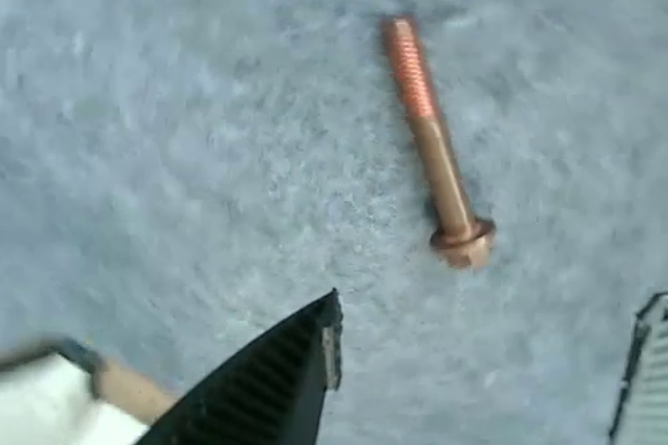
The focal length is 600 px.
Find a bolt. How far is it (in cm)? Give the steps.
Location: (434, 141)
Endpoints: (409, 16), (470, 267)
Apparent size = √((470 − 409)² + (267 − 16)²) = 258 px
True size ≈ 7.9 cm
Depth = focal length × true size ÷ apparent size = 600 × 7.9 ÷ 258 = 18.4 cm
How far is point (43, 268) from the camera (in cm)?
21.1
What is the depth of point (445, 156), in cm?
17.8
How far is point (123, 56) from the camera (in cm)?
17.5
